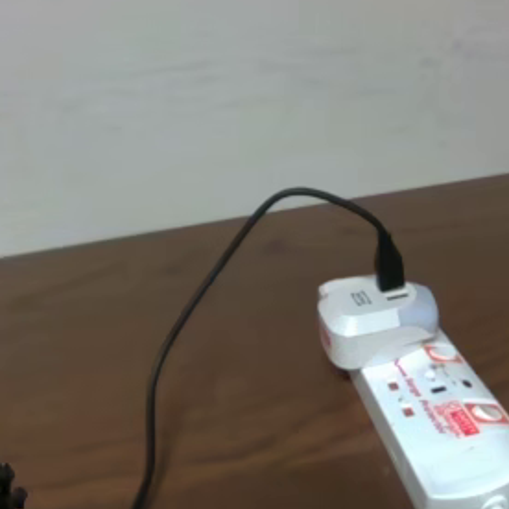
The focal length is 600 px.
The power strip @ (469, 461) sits 28.1 cm from the camera.
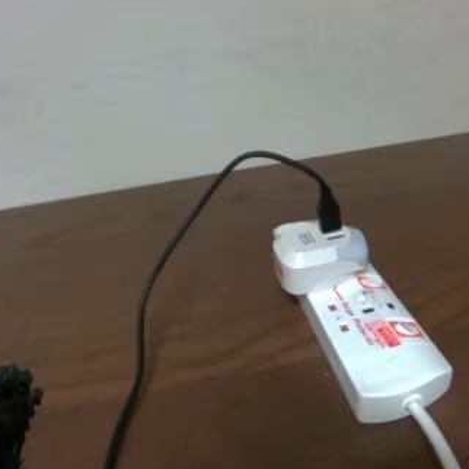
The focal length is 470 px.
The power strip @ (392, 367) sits 28.1 cm from the camera.
